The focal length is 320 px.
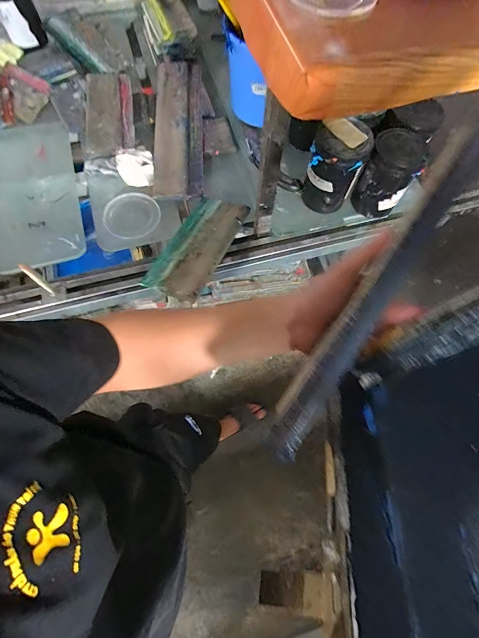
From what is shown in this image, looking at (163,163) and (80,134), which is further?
(80,134)

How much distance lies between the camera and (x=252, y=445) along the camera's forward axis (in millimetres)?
1426

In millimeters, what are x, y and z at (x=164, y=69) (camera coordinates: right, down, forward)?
(-222, -740, 960)

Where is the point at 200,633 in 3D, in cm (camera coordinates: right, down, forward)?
(-13.7, 111.2, 114.4)

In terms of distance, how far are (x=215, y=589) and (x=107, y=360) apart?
4.286 feet

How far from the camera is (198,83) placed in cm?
96.6

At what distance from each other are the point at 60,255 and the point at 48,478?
0.610 m

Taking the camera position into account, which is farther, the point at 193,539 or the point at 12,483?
the point at 193,539

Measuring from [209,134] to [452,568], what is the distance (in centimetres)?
95.1

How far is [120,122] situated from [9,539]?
0.909 m

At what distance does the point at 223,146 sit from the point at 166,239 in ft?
1.011

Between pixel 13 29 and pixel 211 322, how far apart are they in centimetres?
131.6

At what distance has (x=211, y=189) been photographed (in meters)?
0.809

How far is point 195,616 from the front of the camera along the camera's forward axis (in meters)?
1.172

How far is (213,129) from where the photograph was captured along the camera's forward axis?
0.878m

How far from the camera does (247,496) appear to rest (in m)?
1.350

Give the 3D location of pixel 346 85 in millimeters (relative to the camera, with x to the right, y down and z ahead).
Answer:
(120, -263, 365)

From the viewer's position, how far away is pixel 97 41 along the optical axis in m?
1.032

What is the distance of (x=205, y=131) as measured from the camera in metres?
0.870

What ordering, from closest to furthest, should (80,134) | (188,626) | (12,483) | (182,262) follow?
(12,483) → (182,262) → (80,134) → (188,626)

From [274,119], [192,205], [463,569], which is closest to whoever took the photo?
[463,569]

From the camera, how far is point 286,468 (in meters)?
1.370

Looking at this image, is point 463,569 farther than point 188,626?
No
